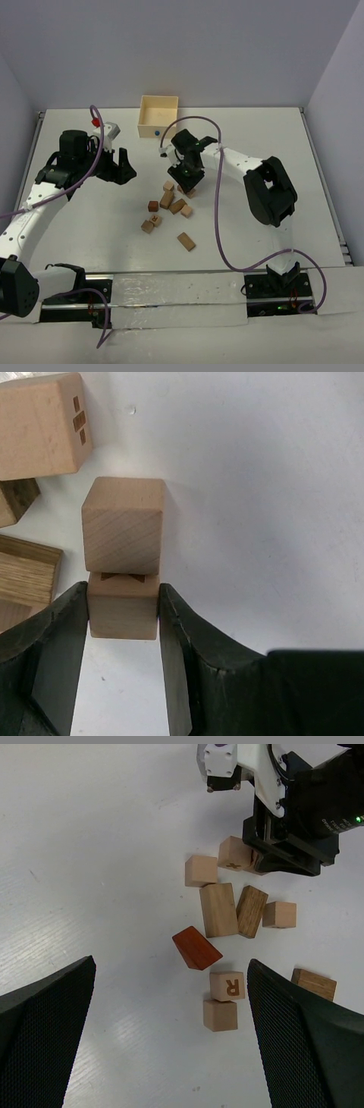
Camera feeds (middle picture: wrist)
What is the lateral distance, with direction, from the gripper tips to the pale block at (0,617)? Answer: 2.5 in to the left
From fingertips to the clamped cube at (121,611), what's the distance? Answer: 0.4 in
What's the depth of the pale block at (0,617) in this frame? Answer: 6.8 in
